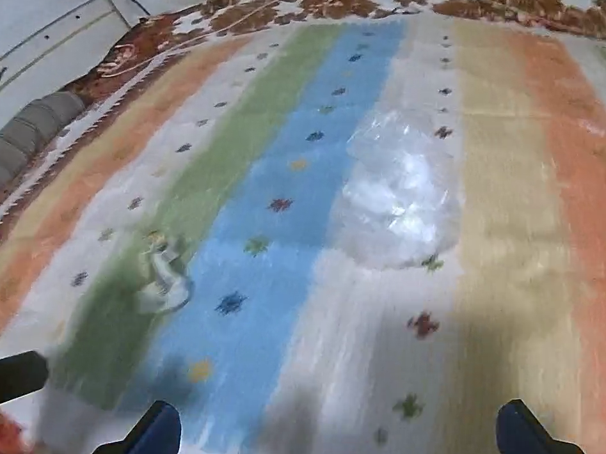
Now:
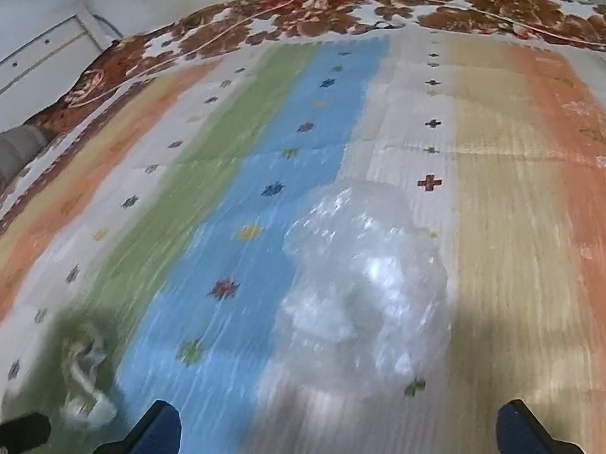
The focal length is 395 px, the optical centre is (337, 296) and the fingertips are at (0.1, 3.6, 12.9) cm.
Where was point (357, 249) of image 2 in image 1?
[398, 149]
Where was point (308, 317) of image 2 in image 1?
[362, 196]
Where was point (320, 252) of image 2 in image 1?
[372, 151]
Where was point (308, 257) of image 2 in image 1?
[363, 154]
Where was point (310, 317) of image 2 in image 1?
[363, 196]
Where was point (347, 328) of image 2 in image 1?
[390, 207]
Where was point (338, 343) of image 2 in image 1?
[383, 216]
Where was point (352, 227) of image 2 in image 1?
[396, 132]
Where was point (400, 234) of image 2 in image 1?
[426, 142]
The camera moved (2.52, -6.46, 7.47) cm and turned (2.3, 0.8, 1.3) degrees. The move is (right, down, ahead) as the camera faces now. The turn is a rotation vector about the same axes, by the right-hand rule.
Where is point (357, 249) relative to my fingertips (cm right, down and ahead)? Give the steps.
Match in image 1: (398, 149)
Lens distortion: too large to triangulate
Estimated depth ~ 16.7 cm
Right of the camera = (x - centre x) * depth / focal length = (357 - 337) * 16.7 / 395 = 0.8 cm
Down from the camera = (y - centre y) * depth / focal length = (249 - 296) * 16.7 / 395 = -2.0 cm
From the fingertips = (right, down, depth) - fingertips = (0.8, -2.0, 16.7) - (0.1, 3.6, 12.9) = (0.7, -5.6, 3.8) cm
Between the fingers? no
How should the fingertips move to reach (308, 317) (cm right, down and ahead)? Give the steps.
Match in image 1: (362, 196)
Lens distortion: small
Corrected for the turn = (362, 196) rotated by (-2.3, -0.8, -1.3) degrees = (354, 212)
Disparity in y = 212 - 317 = -105 px
Pixels from centre = 212 - 296 = -84 px
Depth = (focal length * move down - pixels from centre * move ahead) / disparity = (395 * (-6.46) - (-84) * 7.47) / (-105) = (-2551.7 - (-627.48)) / (-105) = -1924.22 / (-105) = 18.3 cm
Right of the camera = (x - centre x) * depth / focal length = (308 - 337) * 18.3 / 395 = -1.3 cm
Down from the camera = (y - centre y) * depth / focal length = (317 - 296) * 18.3 / 395 = 1.0 cm
From the fingertips = (right, down, depth) - fingertips = (-1.3, 1.0, 18.3) - (0.1, 3.6, 12.9) = (-1.4, -2.6, 5.4) cm
Between the fingers? no
